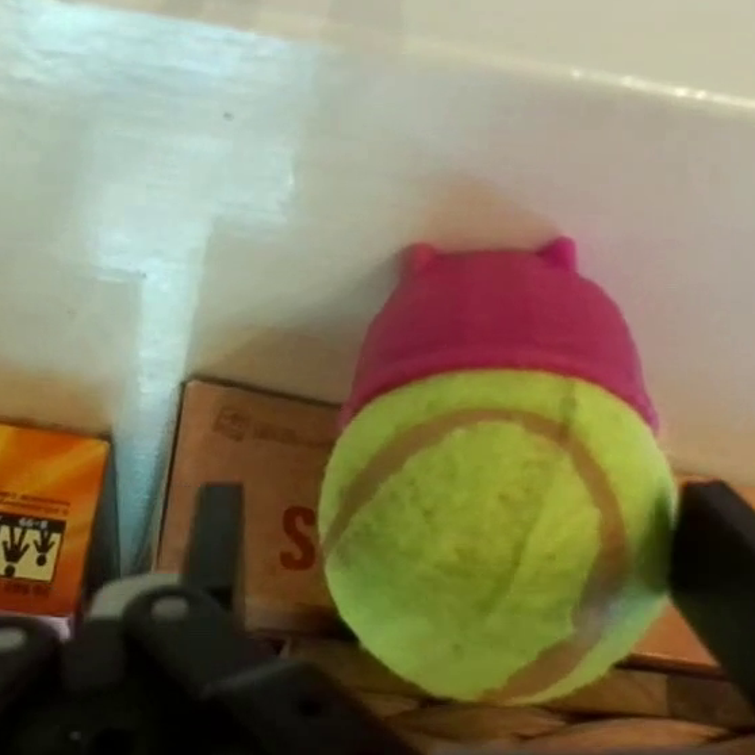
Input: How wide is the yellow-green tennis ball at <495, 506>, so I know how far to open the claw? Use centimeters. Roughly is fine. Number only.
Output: 6
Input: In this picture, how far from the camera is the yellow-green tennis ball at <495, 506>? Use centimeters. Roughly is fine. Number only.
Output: 16
